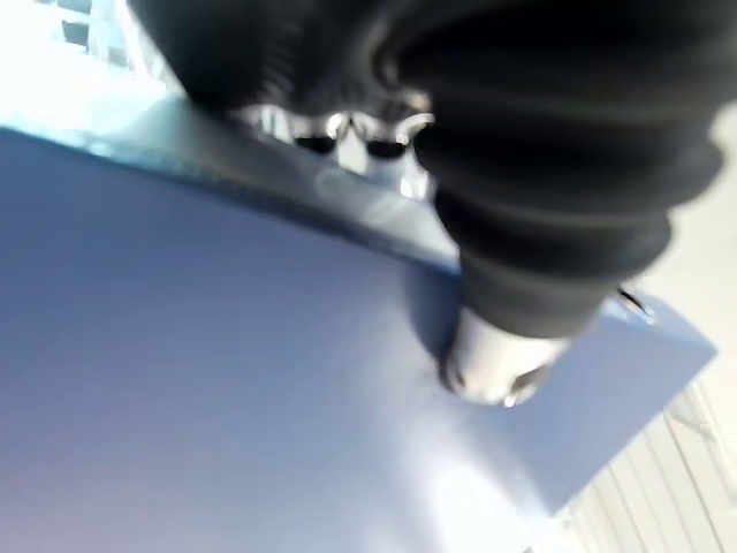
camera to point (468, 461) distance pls 14.6 centimetres
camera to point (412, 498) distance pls 15.0 centimetres
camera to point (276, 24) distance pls 4.9 centimetres
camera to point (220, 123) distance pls 8.0 centimetres
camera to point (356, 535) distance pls 15.5 centimetres
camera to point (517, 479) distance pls 16.8 centimetres
